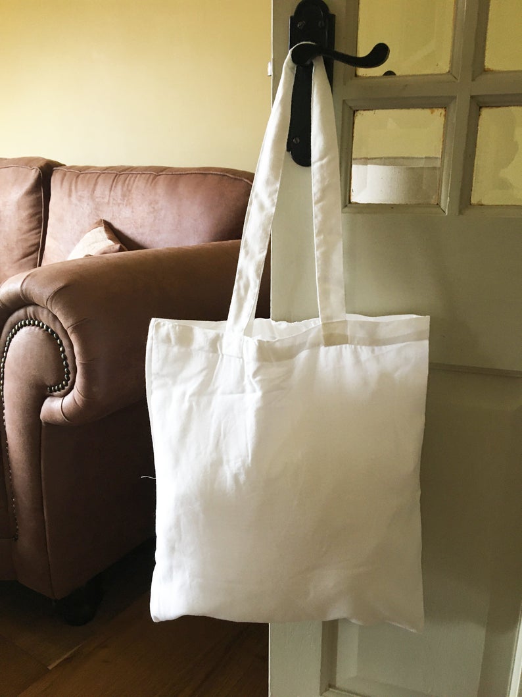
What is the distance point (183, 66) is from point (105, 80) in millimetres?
344

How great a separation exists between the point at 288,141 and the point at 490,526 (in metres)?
0.51

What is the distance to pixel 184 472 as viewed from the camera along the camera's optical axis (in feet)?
1.95

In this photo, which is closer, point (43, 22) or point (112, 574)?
point (112, 574)

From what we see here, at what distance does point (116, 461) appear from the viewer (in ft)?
3.47

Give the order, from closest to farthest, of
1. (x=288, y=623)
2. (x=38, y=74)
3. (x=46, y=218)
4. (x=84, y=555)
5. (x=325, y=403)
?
(x=325, y=403) → (x=288, y=623) → (x=84, y=555) → (x=46, y=218) → (x=38, y=74)

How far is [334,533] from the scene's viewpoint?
58cm

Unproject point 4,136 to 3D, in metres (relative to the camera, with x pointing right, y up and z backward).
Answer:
(-1.05, 0.87, -2.25)

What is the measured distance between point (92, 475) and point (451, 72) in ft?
2.79

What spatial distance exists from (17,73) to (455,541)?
229 centimetres

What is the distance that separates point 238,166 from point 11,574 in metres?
1.32

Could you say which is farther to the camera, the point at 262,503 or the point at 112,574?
the point at 112,574

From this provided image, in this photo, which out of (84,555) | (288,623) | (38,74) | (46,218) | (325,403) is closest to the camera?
(325,403)

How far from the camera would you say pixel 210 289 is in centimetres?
103

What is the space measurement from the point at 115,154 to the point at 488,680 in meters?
1.89

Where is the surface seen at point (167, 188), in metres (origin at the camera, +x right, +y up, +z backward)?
(-0.26, 0.44, -1.51)

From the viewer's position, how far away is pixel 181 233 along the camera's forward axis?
1.43 meters

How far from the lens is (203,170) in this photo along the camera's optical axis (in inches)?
59.4

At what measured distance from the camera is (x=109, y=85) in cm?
193

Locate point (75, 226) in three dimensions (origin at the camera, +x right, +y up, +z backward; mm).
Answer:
(-566, 373, -1671)

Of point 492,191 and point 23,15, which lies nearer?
point 492,191

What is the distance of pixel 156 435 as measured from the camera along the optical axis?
0.62 metres

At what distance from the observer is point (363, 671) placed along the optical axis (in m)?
0.76
